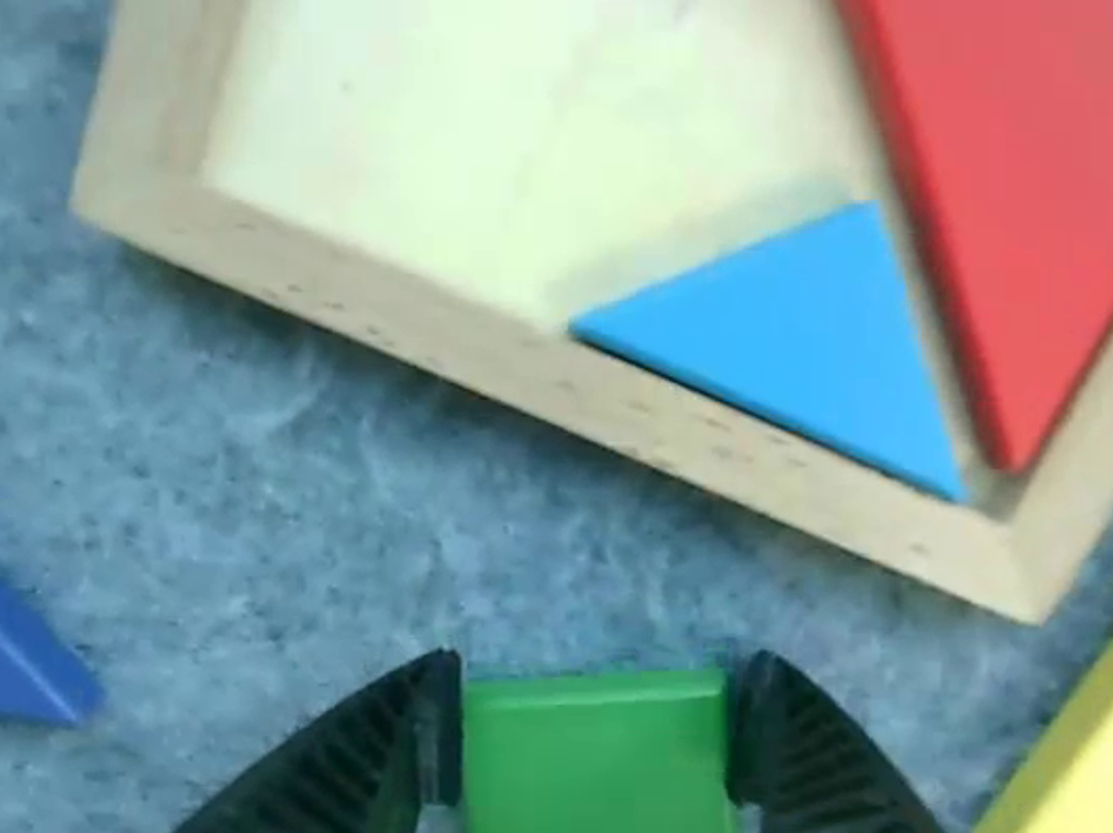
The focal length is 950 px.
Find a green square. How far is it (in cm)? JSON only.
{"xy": [596, 806], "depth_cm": 11.5}
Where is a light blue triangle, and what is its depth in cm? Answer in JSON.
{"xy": [785, 337], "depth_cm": 10.1}
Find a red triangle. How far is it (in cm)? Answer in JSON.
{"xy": [1027, 169], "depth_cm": 9.5}
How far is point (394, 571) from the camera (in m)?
0.12
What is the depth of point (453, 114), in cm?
10.5
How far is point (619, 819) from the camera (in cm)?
11.5
